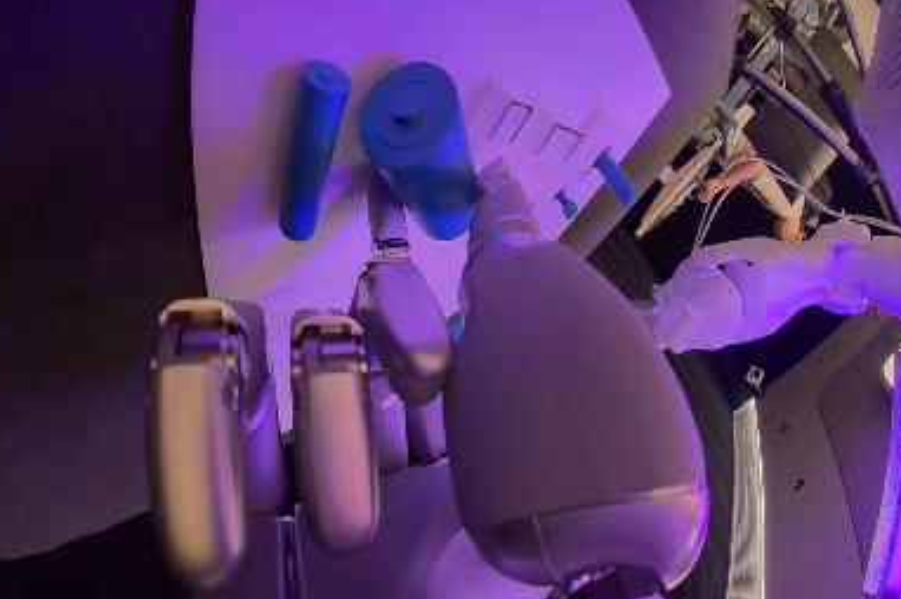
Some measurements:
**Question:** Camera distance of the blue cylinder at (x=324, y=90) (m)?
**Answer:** 0.074

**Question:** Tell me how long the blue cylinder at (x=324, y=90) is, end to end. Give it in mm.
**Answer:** 48

